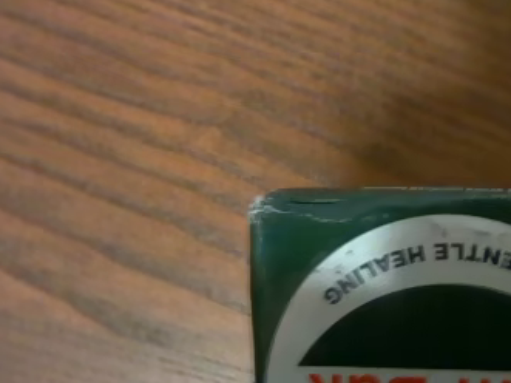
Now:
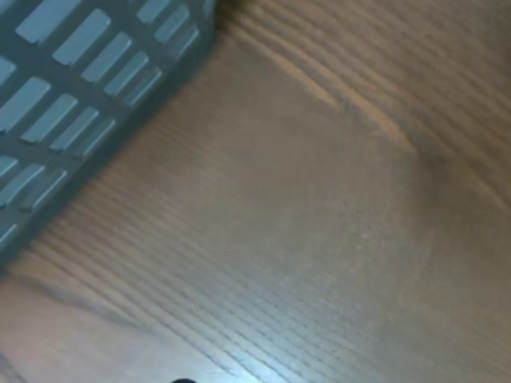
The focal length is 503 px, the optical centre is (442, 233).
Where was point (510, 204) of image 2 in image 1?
[91, 311]
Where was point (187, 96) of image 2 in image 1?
out of view
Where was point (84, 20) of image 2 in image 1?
out of view
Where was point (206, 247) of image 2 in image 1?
out of view
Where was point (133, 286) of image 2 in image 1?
out of view
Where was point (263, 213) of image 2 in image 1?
out of view
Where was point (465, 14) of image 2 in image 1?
out of view
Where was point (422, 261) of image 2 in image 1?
out of view
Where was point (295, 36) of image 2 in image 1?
out of view
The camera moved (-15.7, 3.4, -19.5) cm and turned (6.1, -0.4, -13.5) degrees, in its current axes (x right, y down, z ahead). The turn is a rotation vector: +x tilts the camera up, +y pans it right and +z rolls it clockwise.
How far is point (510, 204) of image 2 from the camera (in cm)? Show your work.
Match in image 1: (91, 311)
Lens distortion: small
With the camera's turn undone = (91, 311) rotated by (-6.1, 0.4, 13.5) degrees = (77, 281)
Disparity in x = 77 - 510 = -433 px
Pixels from centre = 77 - 442 = -365 px
Depth = (focal length * move right - pixels from centre * move ahead) / disparity = (503 * (-15.7) - (-365) * (-19.5)) / (-433) = (-7897.1 - 7117.5) / (-433) = -15014.6 / (-433) = 34.7 cm
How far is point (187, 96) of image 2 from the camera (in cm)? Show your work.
Match in image 1: out of view, so can't triangulate
Depth by eye ~ 32.0 cm
